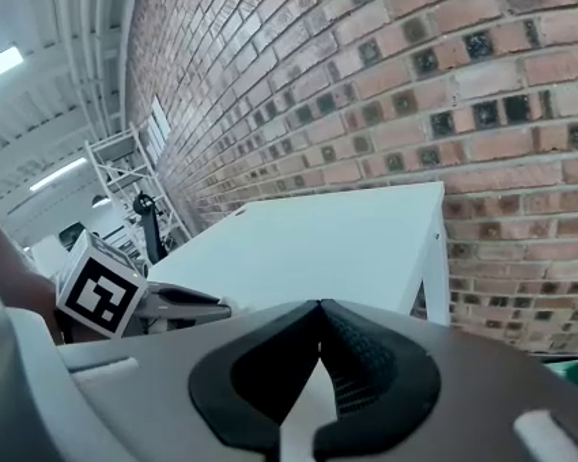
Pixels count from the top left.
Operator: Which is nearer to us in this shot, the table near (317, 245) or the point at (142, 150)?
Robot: the table near (317, 245)
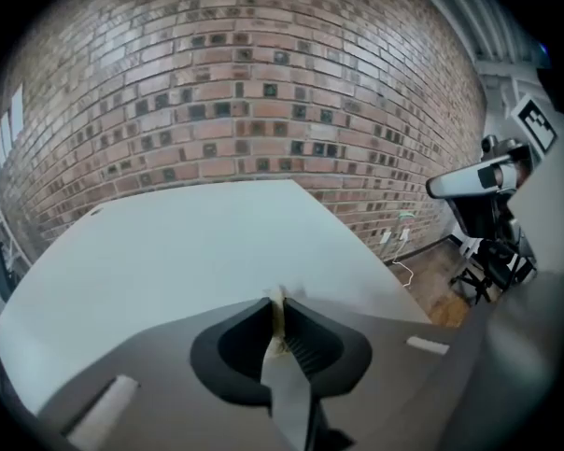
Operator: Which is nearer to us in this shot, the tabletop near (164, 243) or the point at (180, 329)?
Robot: the point at (180, 329)
